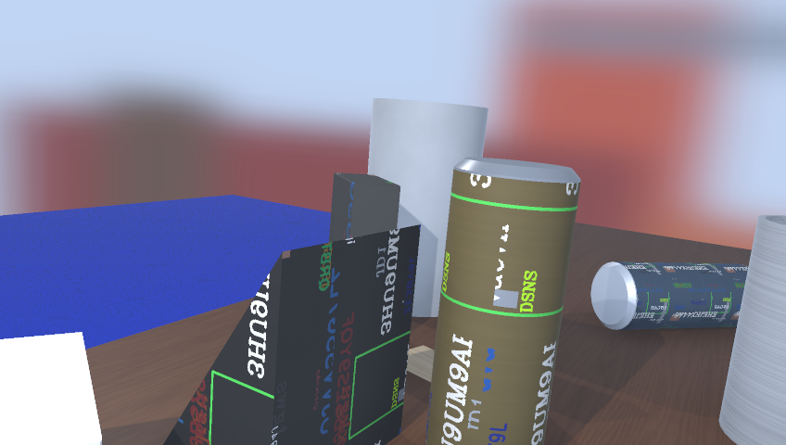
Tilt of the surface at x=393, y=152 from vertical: 1°
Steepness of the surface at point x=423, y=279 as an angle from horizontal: 89°
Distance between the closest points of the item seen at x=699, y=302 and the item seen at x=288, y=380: 23.9cm
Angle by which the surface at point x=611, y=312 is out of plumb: 0°
